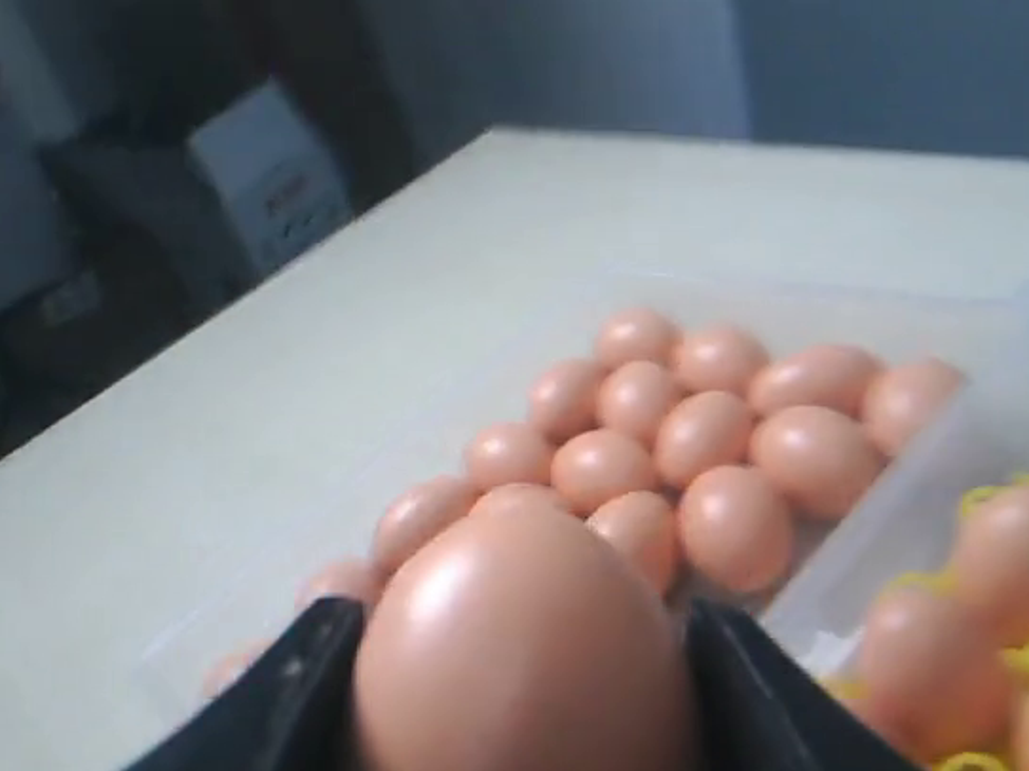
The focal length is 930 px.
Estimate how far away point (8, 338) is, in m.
1.671
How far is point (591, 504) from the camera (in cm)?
41.4
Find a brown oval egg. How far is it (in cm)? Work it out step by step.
Position in the image: (523, 688)
Edge pixels: (350, 709), (696, 711)
Size in pixels = sqrt((696 - 350)**2 + (711 - 709)**2) = 346 px
Actual size ~ 3.9 cm
Depth = focal length * actual size / size in pixels = 930 * 3.9 / 346 = 10.5 cm
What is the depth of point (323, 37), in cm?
187.4
